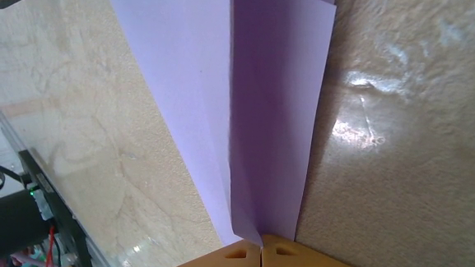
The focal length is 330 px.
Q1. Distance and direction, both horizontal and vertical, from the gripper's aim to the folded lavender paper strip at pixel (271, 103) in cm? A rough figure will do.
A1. 0 centimeters to the right, then 5 centimeters up

